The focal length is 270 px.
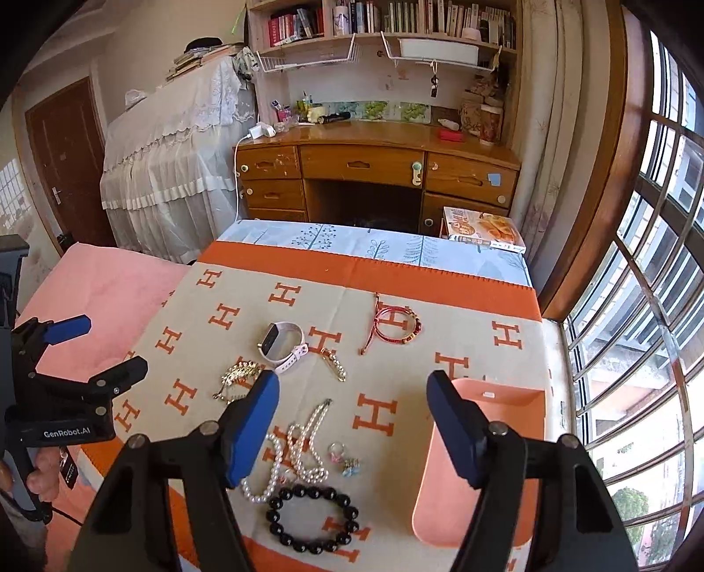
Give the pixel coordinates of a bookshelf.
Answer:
(383,22)

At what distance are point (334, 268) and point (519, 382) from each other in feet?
1.115

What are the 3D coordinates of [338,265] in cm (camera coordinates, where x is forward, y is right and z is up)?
(46.2, -2.4, 6.6)

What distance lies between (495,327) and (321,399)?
0.263 metres

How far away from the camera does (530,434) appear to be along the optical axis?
229 mm

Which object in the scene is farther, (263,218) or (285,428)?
(263,218)

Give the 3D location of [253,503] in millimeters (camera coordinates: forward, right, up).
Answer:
(216, -107, -215)

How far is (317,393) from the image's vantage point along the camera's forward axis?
0.308 metres

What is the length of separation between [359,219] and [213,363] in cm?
108.9

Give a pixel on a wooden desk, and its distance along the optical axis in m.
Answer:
(378, 169), 0.905 m

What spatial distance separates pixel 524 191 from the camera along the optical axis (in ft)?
2.443

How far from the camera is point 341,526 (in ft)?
0.659

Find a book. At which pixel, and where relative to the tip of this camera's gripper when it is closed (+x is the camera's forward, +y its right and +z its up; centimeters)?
(484,231), offset (56.9, 38.1, 24.5)

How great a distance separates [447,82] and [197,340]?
144.3 cm

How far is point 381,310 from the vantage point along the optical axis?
1.258ft

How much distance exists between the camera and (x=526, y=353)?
320 millimetres

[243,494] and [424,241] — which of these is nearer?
[243,494]

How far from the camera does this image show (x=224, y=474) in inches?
2.37

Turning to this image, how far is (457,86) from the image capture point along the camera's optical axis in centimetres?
91.2

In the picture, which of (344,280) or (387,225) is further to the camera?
(387,225)
